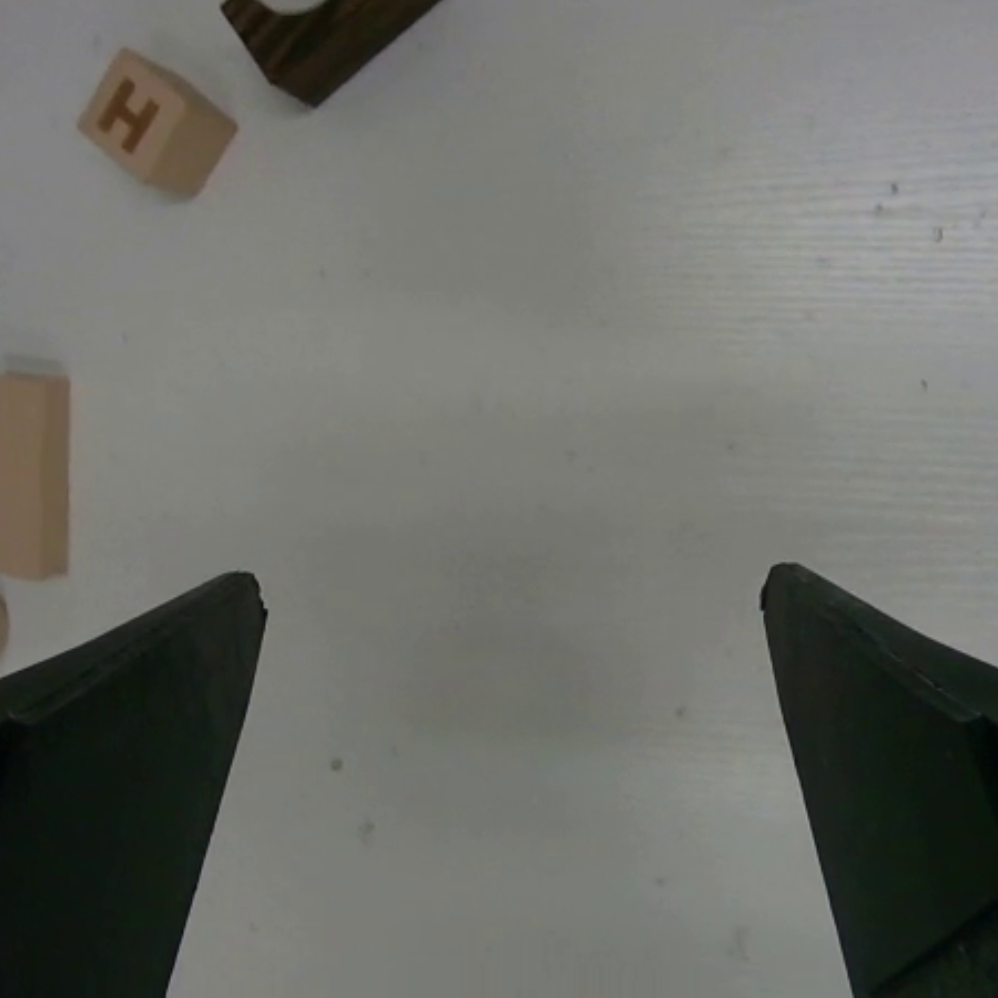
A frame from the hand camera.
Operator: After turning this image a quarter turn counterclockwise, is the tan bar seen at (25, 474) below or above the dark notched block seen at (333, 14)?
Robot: below
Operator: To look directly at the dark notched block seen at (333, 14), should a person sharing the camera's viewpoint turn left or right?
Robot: left
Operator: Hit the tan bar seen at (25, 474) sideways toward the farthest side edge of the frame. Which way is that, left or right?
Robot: right
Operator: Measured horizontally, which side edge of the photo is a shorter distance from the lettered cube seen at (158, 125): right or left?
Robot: left
